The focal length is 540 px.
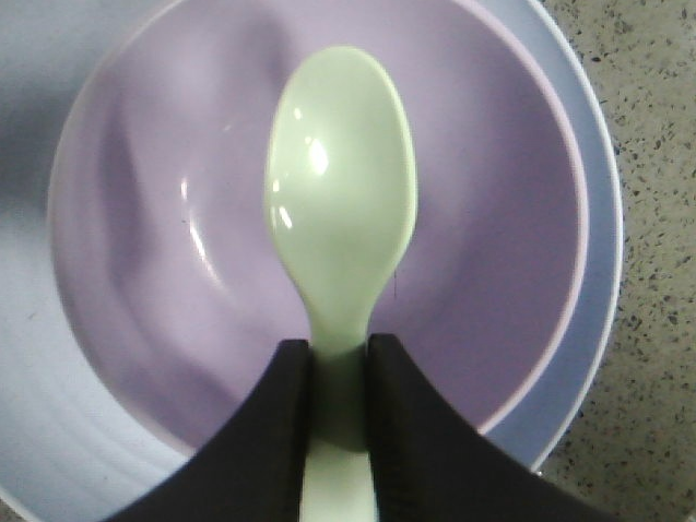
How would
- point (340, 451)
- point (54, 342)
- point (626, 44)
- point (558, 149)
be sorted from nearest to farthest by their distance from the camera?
point (340, 451) → point (558, 149) → point (54, 342) → point (626, 44)

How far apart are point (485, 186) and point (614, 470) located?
12.3cm

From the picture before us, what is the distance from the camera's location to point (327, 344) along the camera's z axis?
4.67 inches

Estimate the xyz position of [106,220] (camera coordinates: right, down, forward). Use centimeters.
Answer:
(-6.5, -1.1, 14.5)

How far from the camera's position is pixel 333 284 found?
121mm

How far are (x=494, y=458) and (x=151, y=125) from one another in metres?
0.124

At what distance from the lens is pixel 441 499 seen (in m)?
0.065

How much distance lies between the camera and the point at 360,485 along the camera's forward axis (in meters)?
0.109

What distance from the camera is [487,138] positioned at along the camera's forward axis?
0.559ft

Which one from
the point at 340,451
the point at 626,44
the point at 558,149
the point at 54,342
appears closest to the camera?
the point at 340,451

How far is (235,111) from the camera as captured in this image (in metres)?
0.166

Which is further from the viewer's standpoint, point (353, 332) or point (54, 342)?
point (54, 342)

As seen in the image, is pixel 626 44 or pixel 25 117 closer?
pixel 25 117

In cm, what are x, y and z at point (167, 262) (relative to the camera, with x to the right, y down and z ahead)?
(-5.6, 0.1, 16.7)

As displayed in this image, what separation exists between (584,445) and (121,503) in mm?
166

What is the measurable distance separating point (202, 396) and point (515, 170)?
0.379ft

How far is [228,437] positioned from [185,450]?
0.234 feet

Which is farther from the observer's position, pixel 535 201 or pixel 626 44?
pixel 626 44

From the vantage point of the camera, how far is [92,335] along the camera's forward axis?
134 mm

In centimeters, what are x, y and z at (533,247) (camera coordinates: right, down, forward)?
(5.6, -0.4, 16.6)

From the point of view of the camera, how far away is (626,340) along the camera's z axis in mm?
211

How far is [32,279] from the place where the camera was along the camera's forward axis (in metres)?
0.178

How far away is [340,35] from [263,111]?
1.37 inches
